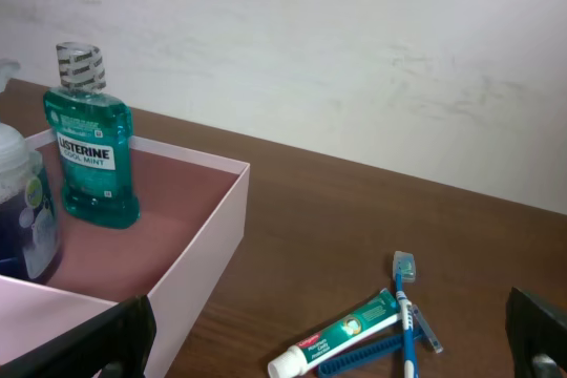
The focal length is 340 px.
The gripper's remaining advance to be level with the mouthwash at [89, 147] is 0.221m.
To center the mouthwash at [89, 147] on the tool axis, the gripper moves 0.208m to the left and 0.023m down.
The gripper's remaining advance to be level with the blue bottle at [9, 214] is 0.131m.
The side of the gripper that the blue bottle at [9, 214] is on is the left.
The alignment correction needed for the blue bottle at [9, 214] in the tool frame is 0.213m to the left and 0.042m down.
